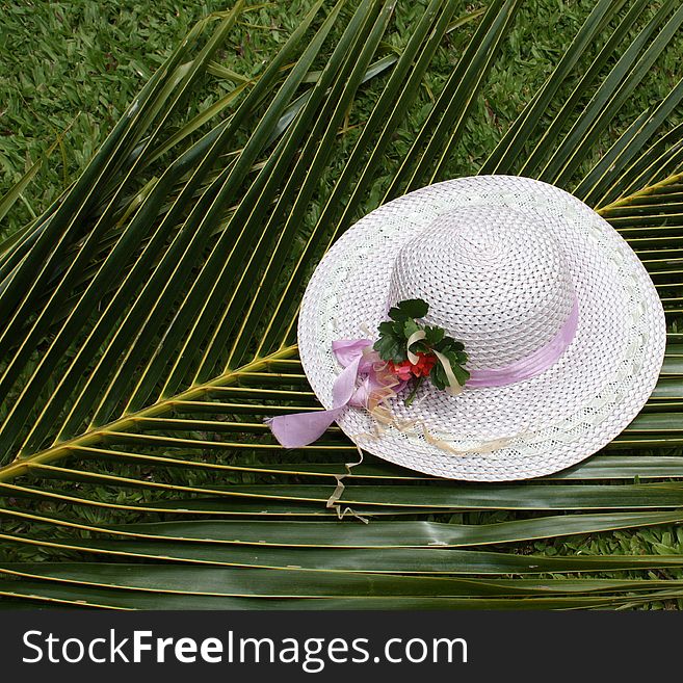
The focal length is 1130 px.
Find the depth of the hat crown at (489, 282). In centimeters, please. about 113.4 cm
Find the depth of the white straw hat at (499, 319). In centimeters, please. about 114.4 cm
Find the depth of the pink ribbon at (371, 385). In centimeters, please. about 121.0 cm
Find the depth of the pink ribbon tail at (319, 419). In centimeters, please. about 121.2 cm
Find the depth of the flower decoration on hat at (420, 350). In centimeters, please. about 114.4 cm
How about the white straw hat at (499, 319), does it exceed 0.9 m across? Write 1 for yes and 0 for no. 0
